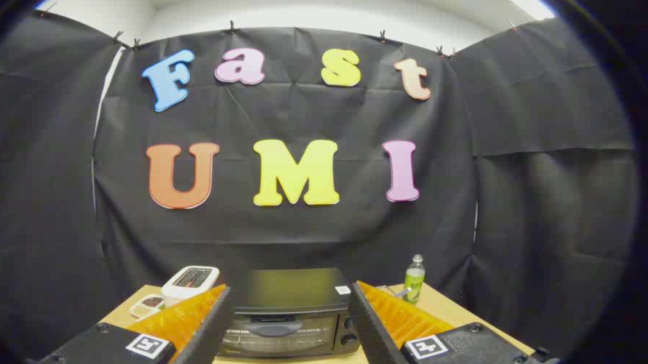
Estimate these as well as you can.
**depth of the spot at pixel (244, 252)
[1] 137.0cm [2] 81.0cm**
[2]

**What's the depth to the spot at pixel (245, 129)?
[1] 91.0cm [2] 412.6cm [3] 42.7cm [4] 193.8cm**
[1]

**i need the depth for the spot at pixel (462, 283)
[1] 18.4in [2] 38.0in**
[2]

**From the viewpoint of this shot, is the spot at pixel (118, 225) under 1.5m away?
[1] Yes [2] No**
[1]

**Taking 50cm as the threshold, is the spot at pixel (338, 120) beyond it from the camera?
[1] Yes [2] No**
[1]

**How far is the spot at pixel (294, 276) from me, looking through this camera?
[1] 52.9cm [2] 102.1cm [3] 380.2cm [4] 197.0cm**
[1]

